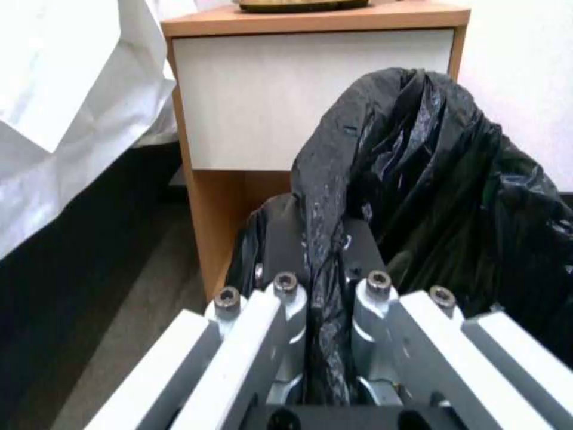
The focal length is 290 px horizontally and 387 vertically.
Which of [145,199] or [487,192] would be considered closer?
[487,192]

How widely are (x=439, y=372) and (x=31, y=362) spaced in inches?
16.10

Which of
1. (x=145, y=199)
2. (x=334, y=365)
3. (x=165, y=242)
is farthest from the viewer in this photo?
(x=165, y=242)

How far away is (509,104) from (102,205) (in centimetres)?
90.5

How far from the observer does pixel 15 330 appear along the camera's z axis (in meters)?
0.294

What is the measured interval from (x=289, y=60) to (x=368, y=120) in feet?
0.895

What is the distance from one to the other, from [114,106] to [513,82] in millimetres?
855

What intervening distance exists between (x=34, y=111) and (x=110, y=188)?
239 mm

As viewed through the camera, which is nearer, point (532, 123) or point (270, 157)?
point (270, 157)

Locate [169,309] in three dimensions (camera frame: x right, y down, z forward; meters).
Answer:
(-0.256, 0.157, 0.645)

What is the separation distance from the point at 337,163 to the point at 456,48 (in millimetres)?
322

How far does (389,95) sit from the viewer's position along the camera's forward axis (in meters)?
0.147

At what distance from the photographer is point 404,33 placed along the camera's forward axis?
35.0cm

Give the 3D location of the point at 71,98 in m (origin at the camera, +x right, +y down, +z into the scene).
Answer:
(-0.158, -0.064, 0.214)

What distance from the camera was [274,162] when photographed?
44.1cm

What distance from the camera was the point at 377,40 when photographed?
357 mm

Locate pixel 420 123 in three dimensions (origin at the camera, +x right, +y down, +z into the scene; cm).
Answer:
(7.3, -3.7, 15.6)

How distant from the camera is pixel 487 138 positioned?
172 millimetres

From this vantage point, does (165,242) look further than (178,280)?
Yes

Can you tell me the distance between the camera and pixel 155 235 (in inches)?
32.74

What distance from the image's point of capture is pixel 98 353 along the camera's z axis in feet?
1.877

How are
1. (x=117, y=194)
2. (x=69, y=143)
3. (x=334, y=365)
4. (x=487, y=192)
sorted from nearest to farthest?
(x=334, y=365)
(x=487, y=192)
(x=69, y=143)
(x=117, y=194)

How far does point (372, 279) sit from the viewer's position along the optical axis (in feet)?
0.307
